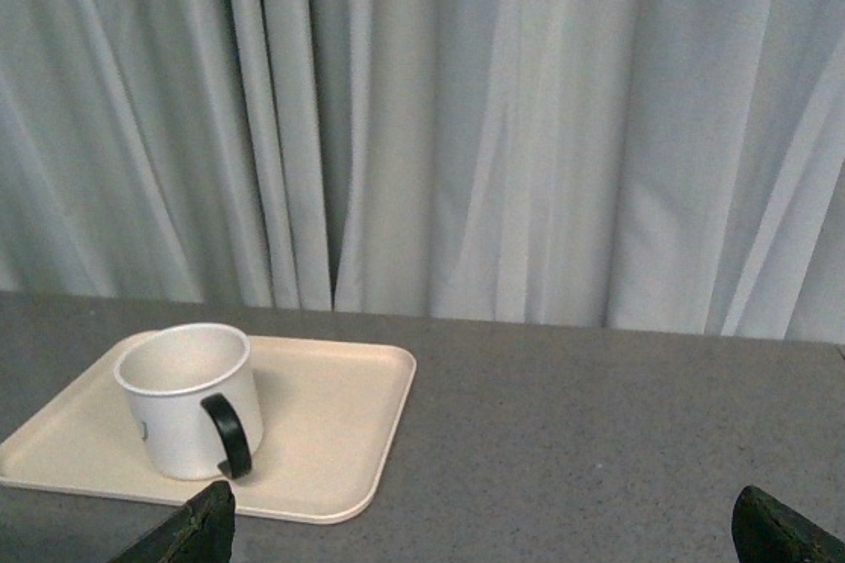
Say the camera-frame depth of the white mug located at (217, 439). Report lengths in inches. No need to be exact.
16 inches
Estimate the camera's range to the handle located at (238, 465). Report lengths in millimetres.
407 millimetres
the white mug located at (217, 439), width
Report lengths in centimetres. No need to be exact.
8 centimetres
